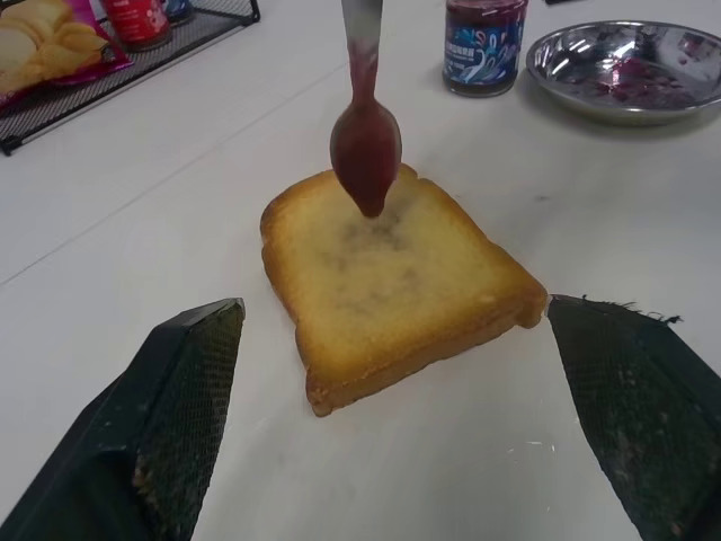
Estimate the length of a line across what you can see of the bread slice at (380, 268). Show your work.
True size ~ 10.1 cm
Edge pixels: (286, 309), (477, 227)
Size in pixels = sqrt((477 - 286)**2 + (309 - 227)**2) = 208 px
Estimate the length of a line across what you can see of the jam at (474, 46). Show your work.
True size ~ 5.3 cm
Edge pixels: (445, 45), (520, 49)
Size in pixels = sqrt((520 - 445)**2 + (49 - 45)**2) = 75 px
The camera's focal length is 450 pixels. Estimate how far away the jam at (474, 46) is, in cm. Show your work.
Depth = focal length * true size / size in pixels = 450 * 5.3 / 75 = 31.8 cm
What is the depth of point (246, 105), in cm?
36.6
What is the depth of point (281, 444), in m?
0.176
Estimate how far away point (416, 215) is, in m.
0.229
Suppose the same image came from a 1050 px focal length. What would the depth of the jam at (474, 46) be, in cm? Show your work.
Depth = focal length * true size / size in pixels = 1050 * 5.3 / 75 = 74.2 cm
